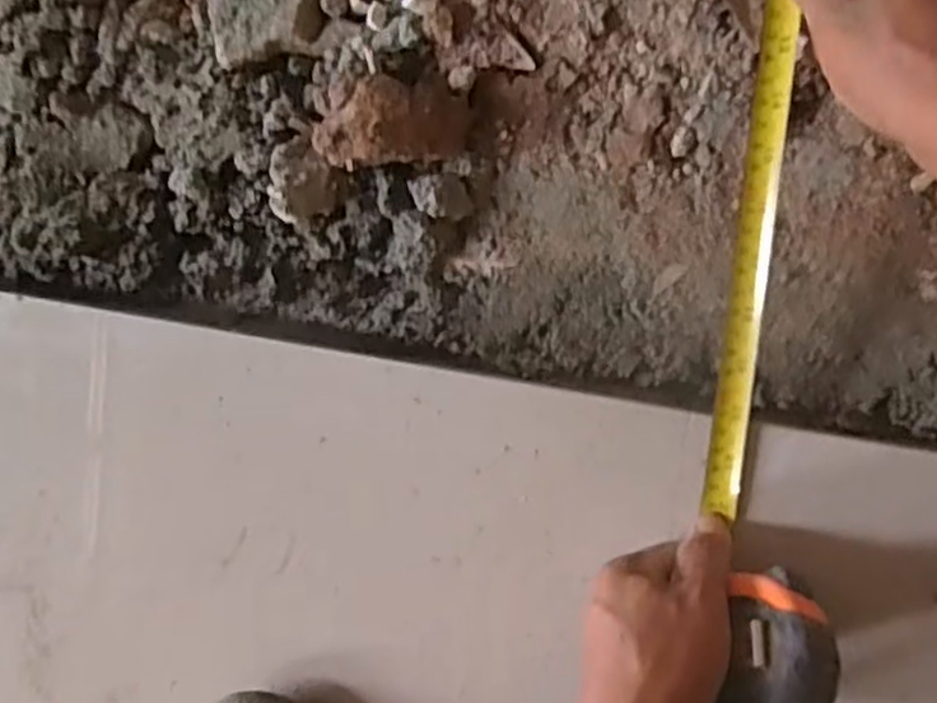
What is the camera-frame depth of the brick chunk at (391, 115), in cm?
44.3
